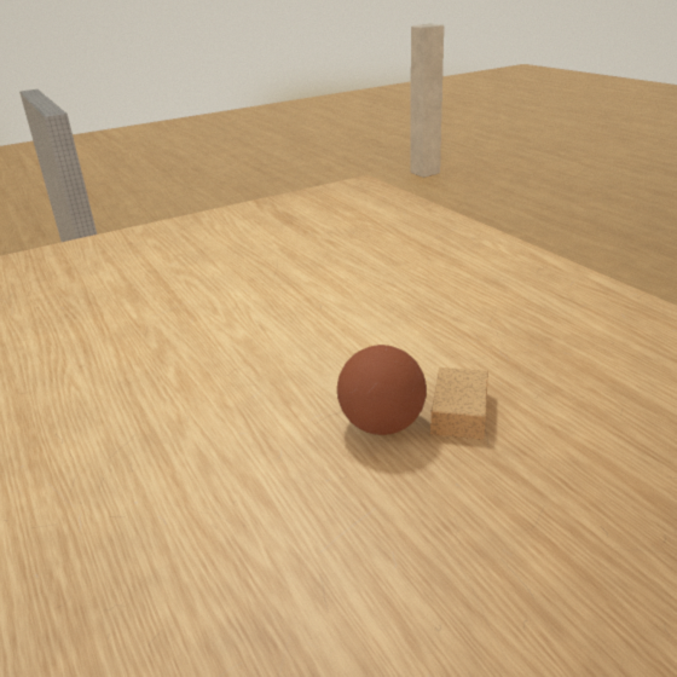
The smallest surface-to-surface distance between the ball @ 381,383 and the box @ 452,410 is 0.006 meters.
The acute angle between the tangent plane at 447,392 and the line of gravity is 90°.
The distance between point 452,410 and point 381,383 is 0.063 meters.
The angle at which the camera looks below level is 30°.
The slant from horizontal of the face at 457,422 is 90°.
